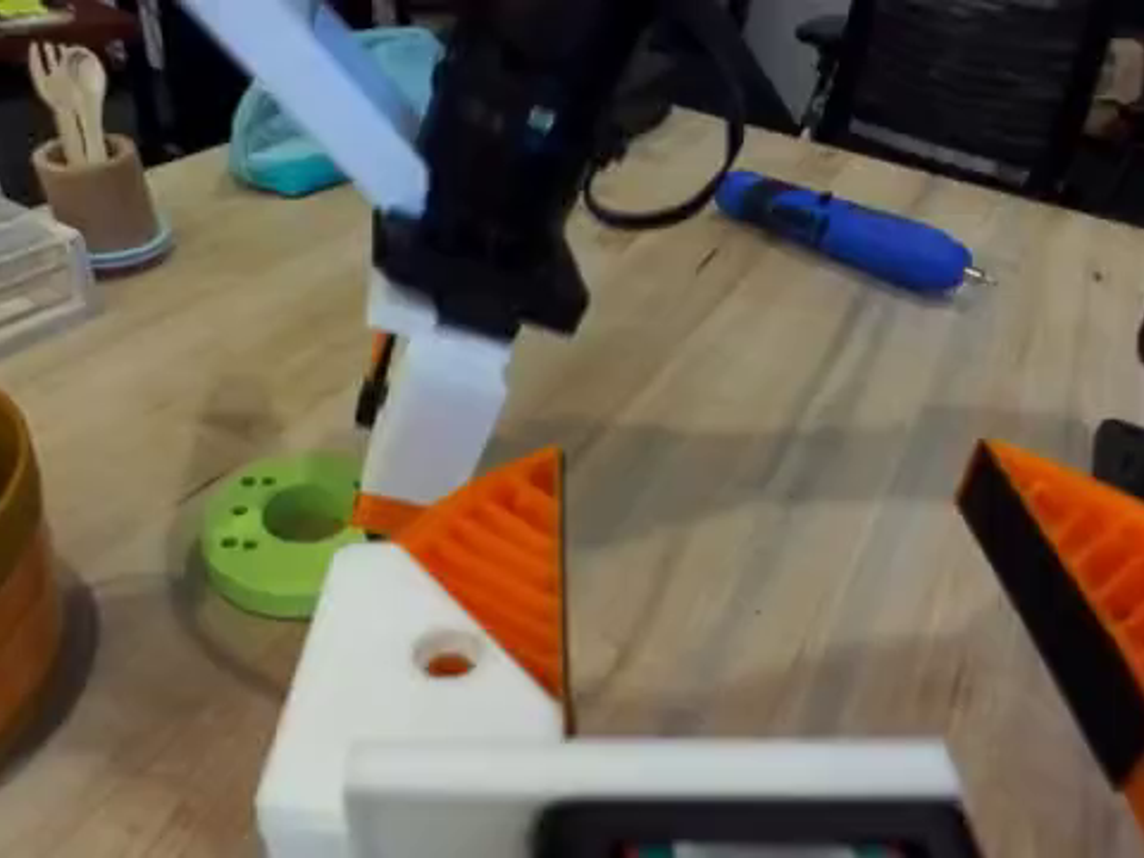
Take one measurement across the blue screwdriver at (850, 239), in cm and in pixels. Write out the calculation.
Physical size ~ 4.1 cm
Edge pixels: (842, 261), (863, 208)
Size in the image = sqrt((863 - 842)**2 + (261 - 208)**2) = 57 px
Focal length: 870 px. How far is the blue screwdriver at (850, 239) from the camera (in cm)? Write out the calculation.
Depth = focal length * physical size / size in the image = 870 * 4.1 / 57 = 62.6 cm
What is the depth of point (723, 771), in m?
0.104
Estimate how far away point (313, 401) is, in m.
0.470
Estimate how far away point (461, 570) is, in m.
0.160
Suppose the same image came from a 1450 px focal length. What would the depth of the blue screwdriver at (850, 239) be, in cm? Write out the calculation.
Depth = focal length * physical size / size in the image = 1450 * 4.1 / 57 = 104.3 cm
